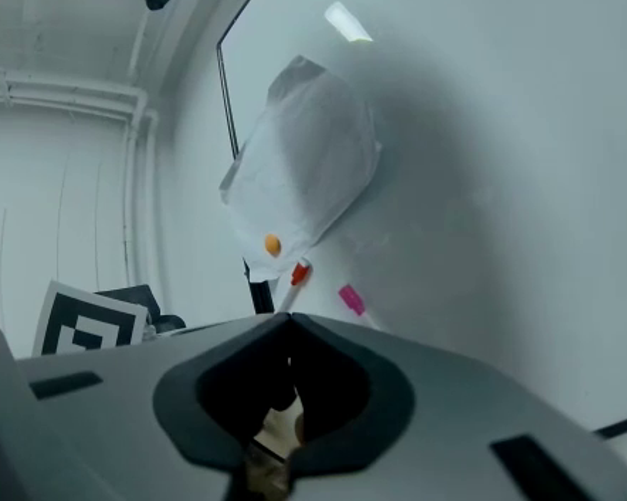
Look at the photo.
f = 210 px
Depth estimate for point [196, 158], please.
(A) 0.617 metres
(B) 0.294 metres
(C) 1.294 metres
(C)

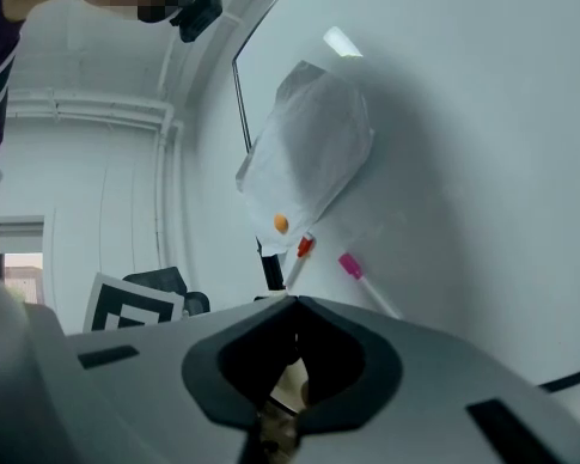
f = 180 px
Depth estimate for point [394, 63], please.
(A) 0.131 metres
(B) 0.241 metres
(A)

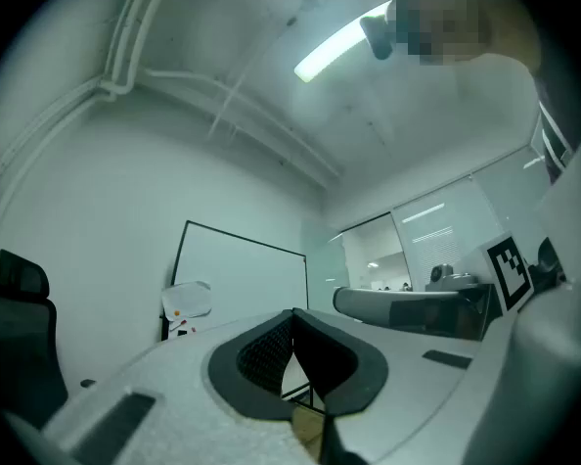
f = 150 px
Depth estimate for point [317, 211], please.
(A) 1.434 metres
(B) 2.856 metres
(B)

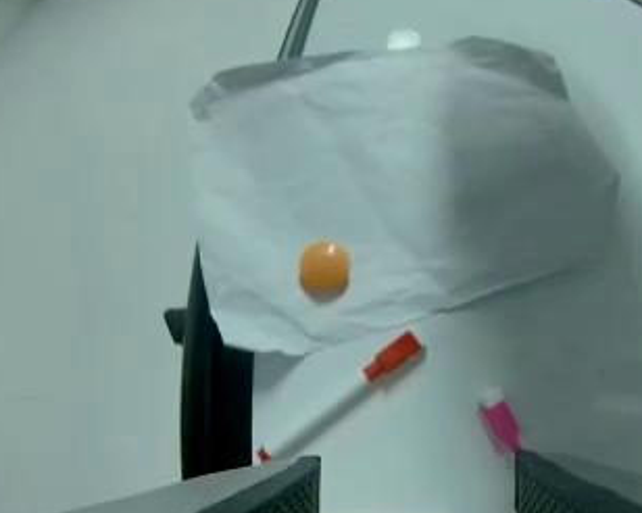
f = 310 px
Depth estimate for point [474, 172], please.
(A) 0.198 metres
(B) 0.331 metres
(A)

